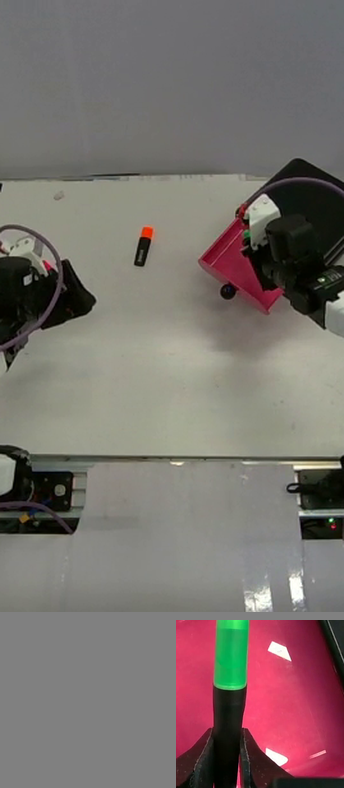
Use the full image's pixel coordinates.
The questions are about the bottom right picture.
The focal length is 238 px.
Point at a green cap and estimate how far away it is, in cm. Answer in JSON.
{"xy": [230, 651], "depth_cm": 10.1}
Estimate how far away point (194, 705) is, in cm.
19.0
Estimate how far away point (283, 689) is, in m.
0.193
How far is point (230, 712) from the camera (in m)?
0.114
